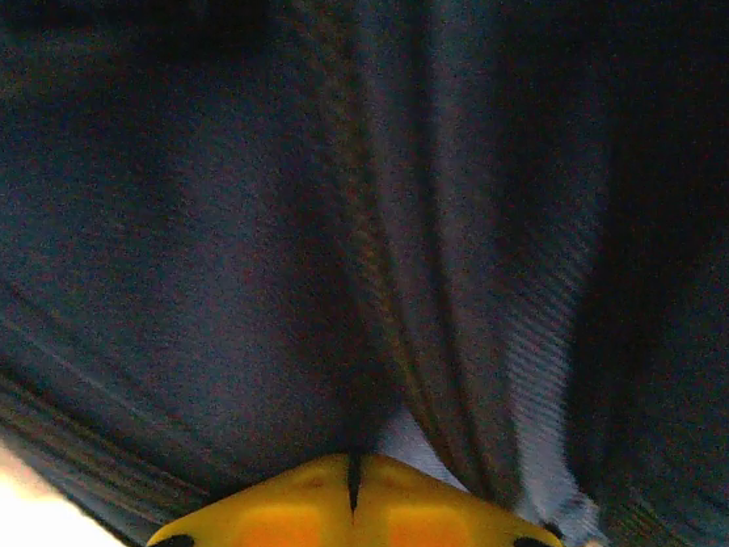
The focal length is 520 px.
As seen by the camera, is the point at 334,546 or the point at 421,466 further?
the point at 421,466

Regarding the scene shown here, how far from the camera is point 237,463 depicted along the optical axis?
0.085 meters

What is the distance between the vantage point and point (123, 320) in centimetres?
7.6

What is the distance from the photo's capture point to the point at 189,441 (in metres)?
0.082

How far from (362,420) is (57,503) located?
0.051 meters

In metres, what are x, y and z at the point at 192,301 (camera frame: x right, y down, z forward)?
(-0.026, 0.004, 0.077)

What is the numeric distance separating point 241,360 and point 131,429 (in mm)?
21

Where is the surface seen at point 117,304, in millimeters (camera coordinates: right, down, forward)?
(-37, 5, 75)

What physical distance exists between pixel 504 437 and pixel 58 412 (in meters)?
0.072

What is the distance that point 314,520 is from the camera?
0.068m

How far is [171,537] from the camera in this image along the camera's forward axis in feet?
0.199

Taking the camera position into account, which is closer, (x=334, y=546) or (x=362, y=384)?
(x=334, y=546)

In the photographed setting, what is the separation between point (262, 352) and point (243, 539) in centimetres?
2.7

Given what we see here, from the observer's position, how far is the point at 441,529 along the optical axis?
70 mm

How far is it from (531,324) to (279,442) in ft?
0.147

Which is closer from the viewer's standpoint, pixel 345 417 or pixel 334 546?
pixel 334 546

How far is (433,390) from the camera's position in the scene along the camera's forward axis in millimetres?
82

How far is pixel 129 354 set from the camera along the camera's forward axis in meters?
0.077

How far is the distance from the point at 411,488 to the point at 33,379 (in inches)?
2.29

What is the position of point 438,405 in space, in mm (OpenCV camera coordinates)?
(12, 21, 83)

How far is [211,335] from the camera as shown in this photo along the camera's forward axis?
0.079m
